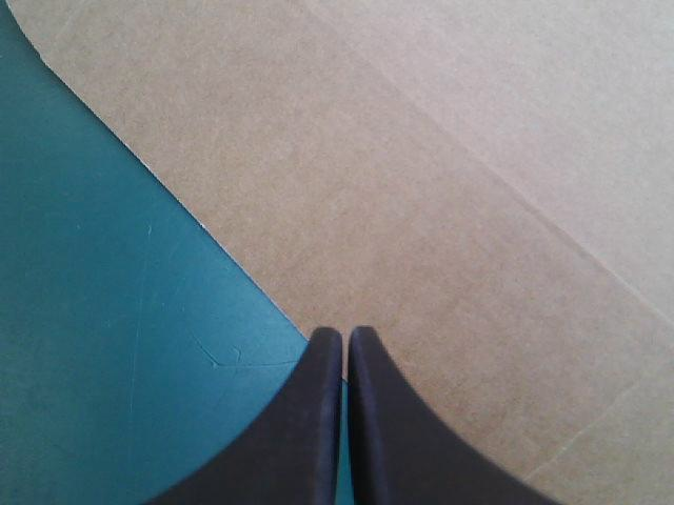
How far into the scene is the surface at (412, 430), counting from the camera?
=> ~7.7 cm
distance from camera to the surface at (392, 438)?
=> ~7.5 cm
What's the range from the camera to the surface at (521, 487)?
=> ~6.3 cm
how far away is the surface at (399, 443) from the camera in this shot
=> ~7.4 cm
the depth at the surface at (390, 377)?
=> ~9.4 cm
Distance of the surface at (309, 389) from the lens?
=> ~8.9 cm
Please report the distance between the lens and the surface at (302, 408).
=> ~8.3 cm
